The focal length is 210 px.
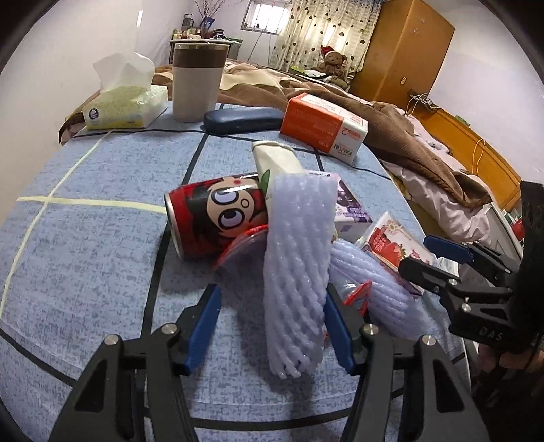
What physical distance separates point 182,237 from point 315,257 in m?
0.074

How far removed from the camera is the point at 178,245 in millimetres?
118

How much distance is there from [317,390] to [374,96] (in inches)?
87.68

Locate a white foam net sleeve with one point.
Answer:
[295, 268]

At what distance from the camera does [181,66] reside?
0.682ft

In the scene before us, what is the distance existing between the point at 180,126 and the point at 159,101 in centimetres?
7.4

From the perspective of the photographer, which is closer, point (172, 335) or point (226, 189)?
point (172, 335)

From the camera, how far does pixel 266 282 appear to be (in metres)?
0.104

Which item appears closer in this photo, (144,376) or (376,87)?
(144,376)

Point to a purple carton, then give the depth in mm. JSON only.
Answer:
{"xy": [350, 210], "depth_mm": 166}

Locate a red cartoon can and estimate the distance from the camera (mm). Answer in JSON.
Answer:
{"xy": [213, 217], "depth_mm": 120}

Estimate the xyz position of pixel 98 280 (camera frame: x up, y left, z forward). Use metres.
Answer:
(-0.033, 0.122, 0.111)

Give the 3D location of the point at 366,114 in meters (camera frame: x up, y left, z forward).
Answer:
(0.402, -0.325, 0.563)

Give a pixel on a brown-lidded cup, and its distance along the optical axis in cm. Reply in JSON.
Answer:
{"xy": [197, 82], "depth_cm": 23.4}

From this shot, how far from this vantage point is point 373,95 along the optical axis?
59.90 inches

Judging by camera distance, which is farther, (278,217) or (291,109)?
(291,109)

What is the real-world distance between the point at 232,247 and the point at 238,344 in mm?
61

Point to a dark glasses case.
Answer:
(243, 118)

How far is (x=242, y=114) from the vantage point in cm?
28.3

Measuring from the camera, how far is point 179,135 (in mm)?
245

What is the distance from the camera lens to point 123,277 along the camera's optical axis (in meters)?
0.119

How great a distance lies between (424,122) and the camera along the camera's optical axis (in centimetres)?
128.6

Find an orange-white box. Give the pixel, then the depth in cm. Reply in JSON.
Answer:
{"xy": [327, 125], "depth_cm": 27.5}
